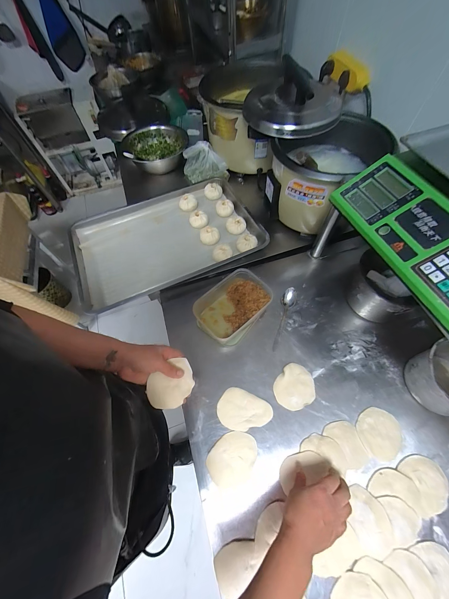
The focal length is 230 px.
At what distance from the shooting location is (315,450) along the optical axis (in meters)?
0.498

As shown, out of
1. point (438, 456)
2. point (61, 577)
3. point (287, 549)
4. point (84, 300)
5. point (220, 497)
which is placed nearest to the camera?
point (61, 577)

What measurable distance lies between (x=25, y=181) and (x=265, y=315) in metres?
2.322

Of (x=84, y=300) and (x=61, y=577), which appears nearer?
(x=61, y=577)

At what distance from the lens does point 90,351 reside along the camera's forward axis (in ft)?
1.294

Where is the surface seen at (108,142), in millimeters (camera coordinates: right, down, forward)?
(-912, -1239, 1838)

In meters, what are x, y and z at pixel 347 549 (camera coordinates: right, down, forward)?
(0.227, 0.461, 0.431)

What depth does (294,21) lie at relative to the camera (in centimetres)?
95.8

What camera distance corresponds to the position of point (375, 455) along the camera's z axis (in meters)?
0.493

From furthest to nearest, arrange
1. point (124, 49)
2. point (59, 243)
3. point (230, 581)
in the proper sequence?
point (59, 243)
point (124, 49)
point (230, 581)

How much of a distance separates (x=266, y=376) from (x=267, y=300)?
0.629ft

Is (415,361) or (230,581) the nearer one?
(230,581)

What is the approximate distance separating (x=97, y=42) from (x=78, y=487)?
2.369 metres

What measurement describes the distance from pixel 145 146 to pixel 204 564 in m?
1.688

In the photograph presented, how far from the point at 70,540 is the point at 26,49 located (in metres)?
2.526

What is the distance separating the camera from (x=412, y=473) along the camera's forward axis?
0.478 m

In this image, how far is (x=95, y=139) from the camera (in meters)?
1.832

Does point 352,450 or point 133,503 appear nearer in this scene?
point 133,503

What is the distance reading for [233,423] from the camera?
0.531 m

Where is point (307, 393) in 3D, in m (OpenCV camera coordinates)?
(0.197, 0.225, 0.555)

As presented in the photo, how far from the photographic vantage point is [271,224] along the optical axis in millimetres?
860

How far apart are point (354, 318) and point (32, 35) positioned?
254.1cm

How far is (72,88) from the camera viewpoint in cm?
162.7
